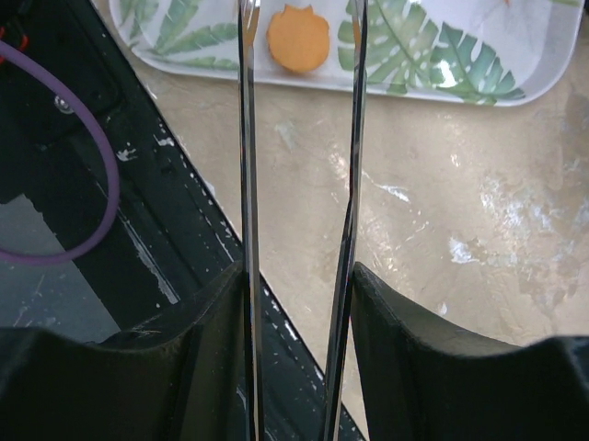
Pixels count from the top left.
Measure the sideways offset of the leaf-patterned tray at pixel column 491, row 52 from the jaws. Measure in millimeters.

right by 135

From the fingertips, how far forward (along the gripper axis) is the leaf-patterned tray at pixel column 491, row 52? Measure in millimeters.

173

Is the gripper's aim off the orange round biscuit at pixel column 297, row 34 by no more than 10 mm?

No.

